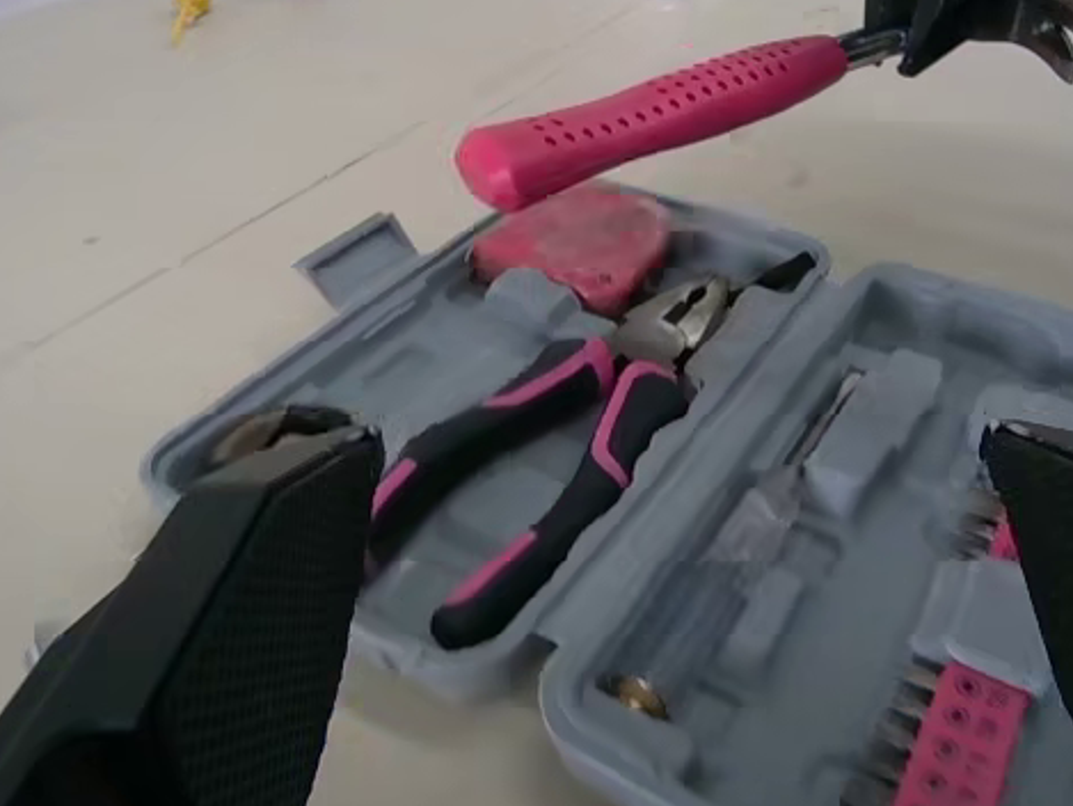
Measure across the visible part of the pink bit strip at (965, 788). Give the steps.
Actual size: about 1.7 cm
Edges: (906, 766), (998, 801)
Size in pixels = sqrt((998 - 906)^2 + (801 - 766)^2) = 98 px
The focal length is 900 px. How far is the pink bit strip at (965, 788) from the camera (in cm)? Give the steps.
Distance from the camera = focal length * actual size / size in pixels = 900 * 1.7 / 98 = 15.6 cm
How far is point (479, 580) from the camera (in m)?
0.206
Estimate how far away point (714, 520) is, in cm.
21.9
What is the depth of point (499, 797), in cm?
18.0
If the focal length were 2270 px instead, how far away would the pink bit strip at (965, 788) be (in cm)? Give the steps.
Distance from the camera = focal length * actual size / size in pixels = 2270 * 1.7 / 98 = 39.4 cm
